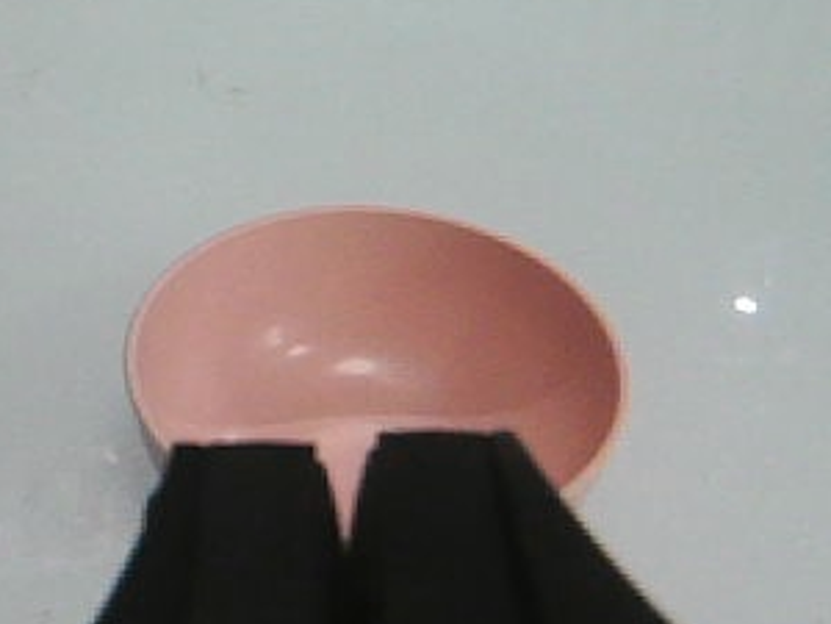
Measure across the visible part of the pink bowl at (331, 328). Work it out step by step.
Real size ≈ 13.1 cm
Edge pixels: (132, 386), (611, 334)
Size in the image = √((611 − 132)² + (386 − 334)²) = 482 px
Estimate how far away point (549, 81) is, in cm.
61.5
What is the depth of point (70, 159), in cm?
54.6
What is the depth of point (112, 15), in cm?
65.2
